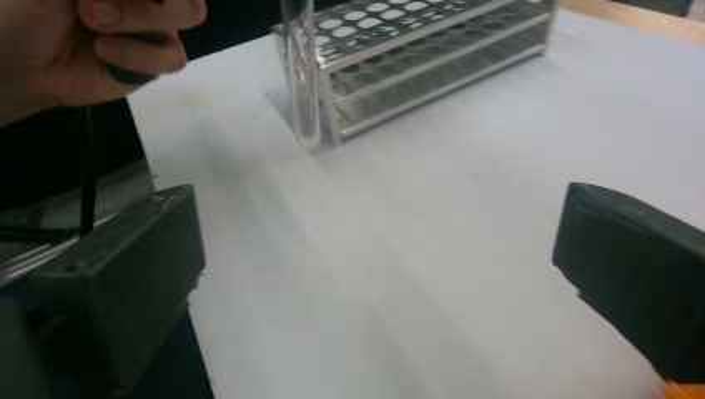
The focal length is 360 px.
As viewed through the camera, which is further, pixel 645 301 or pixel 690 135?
pixel 690 135

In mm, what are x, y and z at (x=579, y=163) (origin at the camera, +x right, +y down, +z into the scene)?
(164, -25, 259)

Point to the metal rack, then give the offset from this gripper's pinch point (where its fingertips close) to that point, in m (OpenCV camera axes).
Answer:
(416, 57), offset (0.045, -0.125, 0.190)

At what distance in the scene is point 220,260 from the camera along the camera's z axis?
241 mm

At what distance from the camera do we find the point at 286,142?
321 millimetres

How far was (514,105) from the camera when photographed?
1.031ft

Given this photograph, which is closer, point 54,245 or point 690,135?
point 690,135

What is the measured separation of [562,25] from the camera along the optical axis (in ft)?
1.317

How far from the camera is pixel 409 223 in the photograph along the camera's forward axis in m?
0.241

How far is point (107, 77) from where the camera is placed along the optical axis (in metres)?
0.209

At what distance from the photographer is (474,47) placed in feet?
1.033

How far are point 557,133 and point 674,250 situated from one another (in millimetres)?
253

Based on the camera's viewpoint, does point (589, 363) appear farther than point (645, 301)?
Yes

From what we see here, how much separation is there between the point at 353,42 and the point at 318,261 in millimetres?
168

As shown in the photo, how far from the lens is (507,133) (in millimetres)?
290

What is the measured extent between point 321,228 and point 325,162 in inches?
2.72

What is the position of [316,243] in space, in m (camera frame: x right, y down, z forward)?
(-0.023, 0.029, 0.240)

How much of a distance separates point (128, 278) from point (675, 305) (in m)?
0.095
